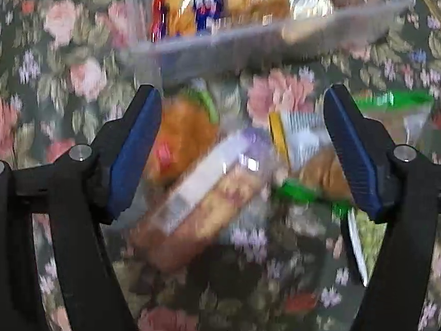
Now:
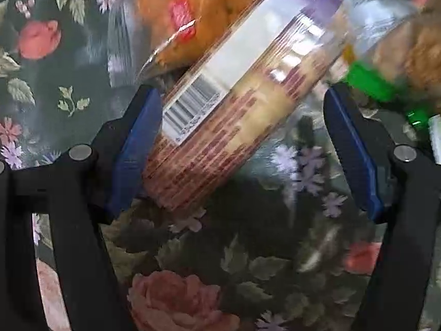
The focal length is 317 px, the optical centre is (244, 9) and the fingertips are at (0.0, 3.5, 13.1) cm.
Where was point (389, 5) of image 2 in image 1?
[317, 133]
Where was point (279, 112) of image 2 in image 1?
[228, 215]
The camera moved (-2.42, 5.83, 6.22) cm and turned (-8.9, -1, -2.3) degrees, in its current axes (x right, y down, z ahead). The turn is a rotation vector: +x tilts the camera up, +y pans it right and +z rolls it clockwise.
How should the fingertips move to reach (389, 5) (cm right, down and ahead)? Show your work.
Match in image 1: (317, 133)
Lens distortion: too large to triangulate
Estimated depth ≈ 15.7 cm
Right of the camera ≈ 7.8 cm
Down from the camera ≈ -0.2 cm
Offset = (right, down, depth) − fingertips = (7.8, -0.2, 15.7) − (0.0, 3.5, 13.1) = (7.8, -3.7, 2.6) cm
If I closed now, would that point be between the fingertips? no
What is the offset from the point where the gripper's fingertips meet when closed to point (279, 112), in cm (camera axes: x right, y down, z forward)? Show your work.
Match in image 1: (228, 215)
Lens distortion: too large to triangulate
Estimated depth ≈ 11.6 cm
Right of the camera = (x − centre x) × depth ÷ focal length = (279 − 244) × 11.6 ÷ 317 = 1.3 cm
Down from the camera = (y − centre y) × depth ÷ focal length = (112 − 9) × 11.6 ÷ 317 = 3.8 cm
Offset = (right, down, depth) − fingertips = (1.3, 3.8, 11.6) − (0.0, 3.5, 13.1) = (1.3, 0.3, -1.5) cm
If I closed now, would that point be between the fingertips? yes
